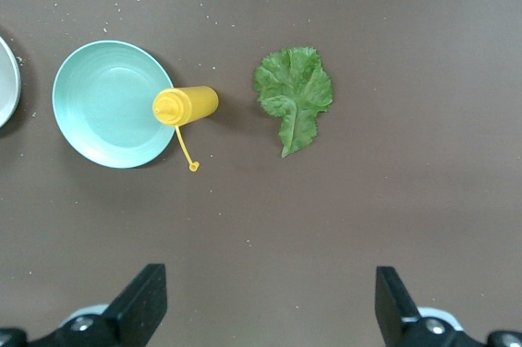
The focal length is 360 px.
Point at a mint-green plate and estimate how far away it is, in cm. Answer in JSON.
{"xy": [107, 85], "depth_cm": 56.5}
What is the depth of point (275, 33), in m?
0.545
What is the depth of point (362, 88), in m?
0.556
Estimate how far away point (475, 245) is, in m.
0.601
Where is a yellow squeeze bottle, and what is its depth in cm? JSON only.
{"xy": [177, 106], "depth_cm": 41.8}
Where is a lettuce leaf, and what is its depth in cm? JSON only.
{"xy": [292, 83], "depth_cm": 55.1}
